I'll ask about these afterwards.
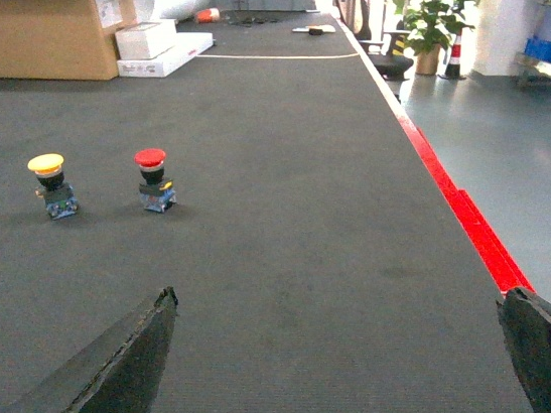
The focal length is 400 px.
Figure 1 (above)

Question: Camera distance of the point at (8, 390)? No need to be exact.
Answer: 33 cm

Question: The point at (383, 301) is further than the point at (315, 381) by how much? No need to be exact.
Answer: 7 cm

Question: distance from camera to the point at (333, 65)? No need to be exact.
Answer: 132 cm

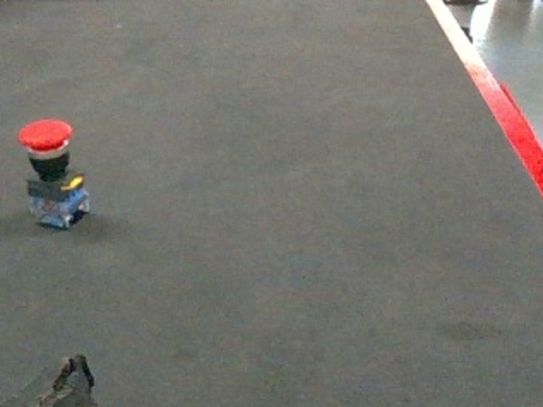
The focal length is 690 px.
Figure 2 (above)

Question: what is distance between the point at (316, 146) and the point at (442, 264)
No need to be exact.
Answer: 23 cm

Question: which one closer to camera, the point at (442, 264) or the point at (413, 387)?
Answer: the point at (413, 387)

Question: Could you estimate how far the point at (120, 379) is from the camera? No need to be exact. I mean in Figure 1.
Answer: 8 cm

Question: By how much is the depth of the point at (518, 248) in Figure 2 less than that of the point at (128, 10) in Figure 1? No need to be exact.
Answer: 73 cm

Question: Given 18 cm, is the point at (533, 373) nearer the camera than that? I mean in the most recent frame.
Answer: no

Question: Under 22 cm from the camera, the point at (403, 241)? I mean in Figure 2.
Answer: no

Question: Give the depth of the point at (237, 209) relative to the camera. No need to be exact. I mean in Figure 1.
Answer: 56 cm

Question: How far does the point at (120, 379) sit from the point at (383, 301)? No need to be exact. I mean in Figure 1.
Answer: 36 cm

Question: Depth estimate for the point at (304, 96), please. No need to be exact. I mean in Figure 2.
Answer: 81 cm

